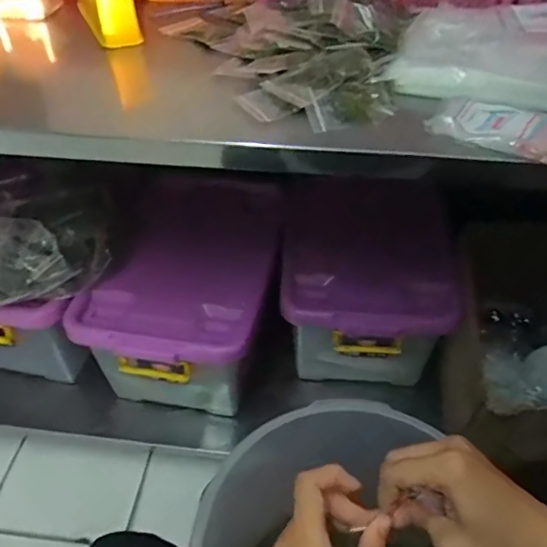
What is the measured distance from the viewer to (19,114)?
914 mm

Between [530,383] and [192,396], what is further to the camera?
[192,396]

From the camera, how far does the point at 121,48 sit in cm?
75.4

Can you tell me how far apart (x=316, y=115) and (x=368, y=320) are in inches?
21.00

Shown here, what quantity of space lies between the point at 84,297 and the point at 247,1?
2.033ft

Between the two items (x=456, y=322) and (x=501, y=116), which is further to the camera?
(x=456, y=322)

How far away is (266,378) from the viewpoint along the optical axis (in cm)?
129.0

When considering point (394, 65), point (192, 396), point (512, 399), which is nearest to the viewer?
point (394, 65)

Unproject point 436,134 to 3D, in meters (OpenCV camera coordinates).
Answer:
(0.174, -0.148, 0.559)

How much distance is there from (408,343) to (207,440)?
0.481 metres

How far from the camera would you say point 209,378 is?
112.6cm

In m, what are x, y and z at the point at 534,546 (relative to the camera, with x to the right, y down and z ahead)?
(0.159, 0.167, 0.321)

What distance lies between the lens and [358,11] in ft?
2.298

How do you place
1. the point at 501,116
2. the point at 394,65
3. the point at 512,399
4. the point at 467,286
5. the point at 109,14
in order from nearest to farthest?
the point at 501,116 → the point at 394,65 → the point at 109,14 → the point at 512,399 → the point at 467,286

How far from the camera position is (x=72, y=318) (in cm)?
105.1

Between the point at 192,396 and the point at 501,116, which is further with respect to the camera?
the point at 192,396

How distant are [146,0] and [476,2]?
0.535m

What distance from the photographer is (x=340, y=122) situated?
0.599 m

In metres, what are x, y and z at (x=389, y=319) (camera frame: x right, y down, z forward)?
(0.224, 0.089, 1.019)

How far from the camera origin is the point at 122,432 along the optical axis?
3.985 ft

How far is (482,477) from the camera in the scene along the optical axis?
335 millimetres

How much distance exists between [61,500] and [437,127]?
1058mm

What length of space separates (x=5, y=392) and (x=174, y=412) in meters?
0.412
